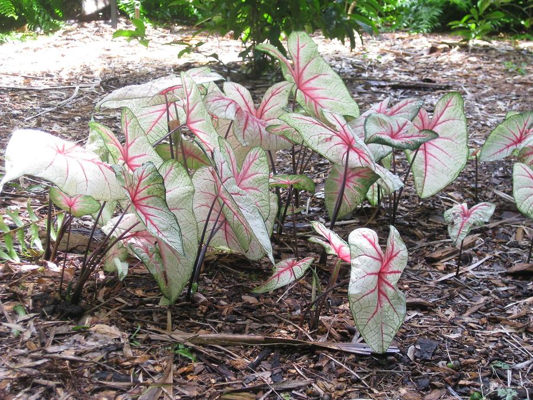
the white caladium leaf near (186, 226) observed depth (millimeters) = 1586
